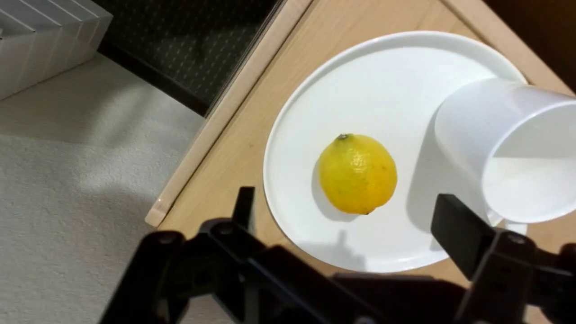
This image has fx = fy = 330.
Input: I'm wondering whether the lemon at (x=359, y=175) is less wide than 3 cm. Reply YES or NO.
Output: NO.
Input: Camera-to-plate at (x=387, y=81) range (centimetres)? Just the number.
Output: 29.6
